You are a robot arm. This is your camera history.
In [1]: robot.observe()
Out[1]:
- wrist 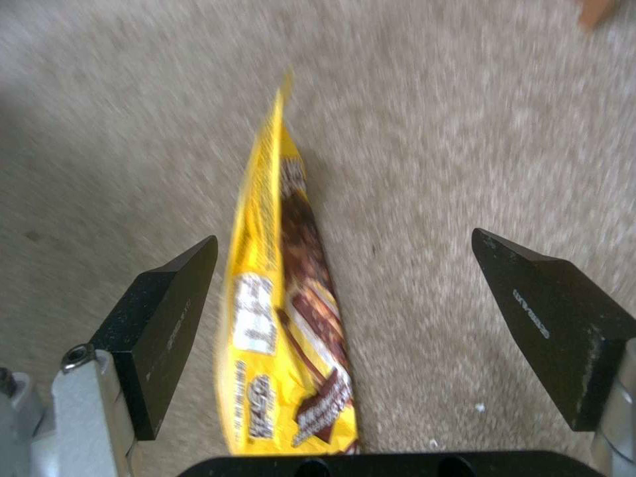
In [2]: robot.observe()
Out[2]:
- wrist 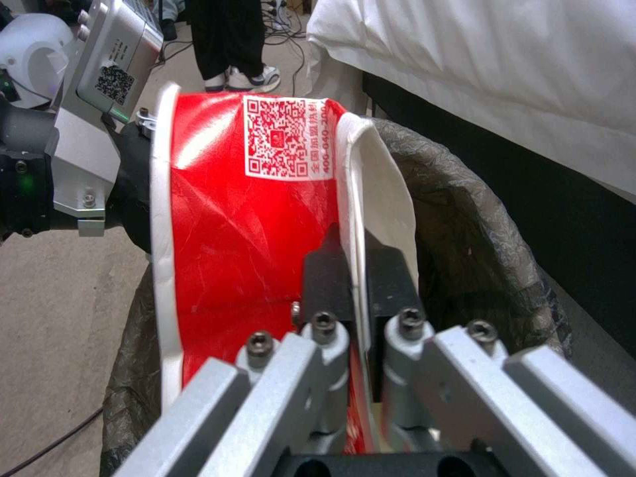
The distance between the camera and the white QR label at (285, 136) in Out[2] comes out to 16.3 cm.
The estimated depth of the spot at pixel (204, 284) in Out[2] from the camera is 14.9 cm.
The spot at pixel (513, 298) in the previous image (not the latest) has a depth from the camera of 10.6 cm.
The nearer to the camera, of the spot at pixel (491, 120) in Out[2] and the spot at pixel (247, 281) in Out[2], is the spot at pixel (247, 281) in Out[2].
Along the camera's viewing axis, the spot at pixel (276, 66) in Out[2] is 153.0 cm out.
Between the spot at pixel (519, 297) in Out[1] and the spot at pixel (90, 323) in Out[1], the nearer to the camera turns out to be the spot at pixel (519, 297) in Out[1].
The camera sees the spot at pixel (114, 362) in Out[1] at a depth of 7.6 cm.
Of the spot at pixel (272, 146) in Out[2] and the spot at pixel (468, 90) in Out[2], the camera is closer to the spot at pixel (272, 146) in Out[2].
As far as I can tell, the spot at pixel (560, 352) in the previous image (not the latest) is 8.6 cm from the camera.
